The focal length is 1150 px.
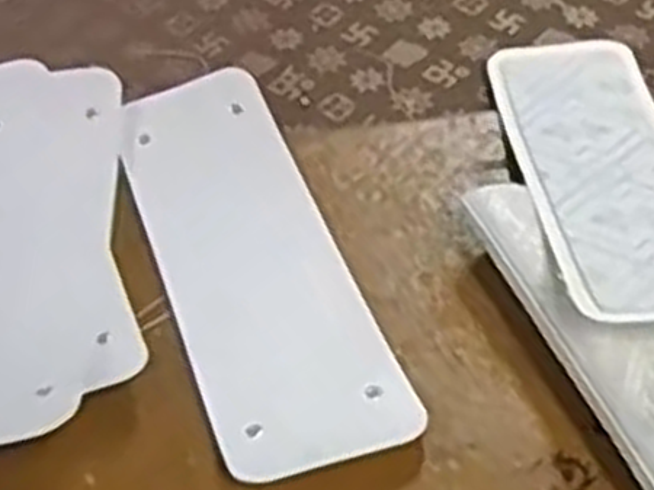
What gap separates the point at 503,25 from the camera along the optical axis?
2.342ft

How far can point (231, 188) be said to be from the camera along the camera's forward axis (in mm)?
604

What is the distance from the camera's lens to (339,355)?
1.711 ft

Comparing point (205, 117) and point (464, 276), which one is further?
point (205, 117)

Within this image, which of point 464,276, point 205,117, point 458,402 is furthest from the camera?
point 205,117

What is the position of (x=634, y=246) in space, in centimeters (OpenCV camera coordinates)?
(13.5, 0.0, 50.5)

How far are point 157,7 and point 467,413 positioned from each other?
371 mm

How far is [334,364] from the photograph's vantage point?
0.52 meters

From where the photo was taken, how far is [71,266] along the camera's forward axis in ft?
1.81

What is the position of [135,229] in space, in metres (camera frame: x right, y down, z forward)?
(-0.098, -0.008, 0.587)

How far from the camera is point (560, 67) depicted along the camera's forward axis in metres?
0.67

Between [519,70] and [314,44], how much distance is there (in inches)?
5.15

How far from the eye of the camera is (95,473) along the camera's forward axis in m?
0.49

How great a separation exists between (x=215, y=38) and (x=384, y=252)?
218 millimetres

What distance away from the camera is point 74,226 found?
57.4 centimetres

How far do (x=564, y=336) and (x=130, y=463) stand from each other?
19.1 centimetres

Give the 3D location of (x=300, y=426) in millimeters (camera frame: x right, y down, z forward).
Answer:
(-11, 77, 494)

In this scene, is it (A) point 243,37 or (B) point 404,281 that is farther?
(A) point 243,37

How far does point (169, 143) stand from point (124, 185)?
0.04 metres

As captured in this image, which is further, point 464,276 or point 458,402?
point 464,276

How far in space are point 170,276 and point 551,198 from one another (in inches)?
7.43

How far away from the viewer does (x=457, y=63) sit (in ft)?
2.25

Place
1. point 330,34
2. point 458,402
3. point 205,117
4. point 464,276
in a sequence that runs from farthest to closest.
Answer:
1. point 330,34
2. point 205,117
3. point 464,276
4. point 458,402
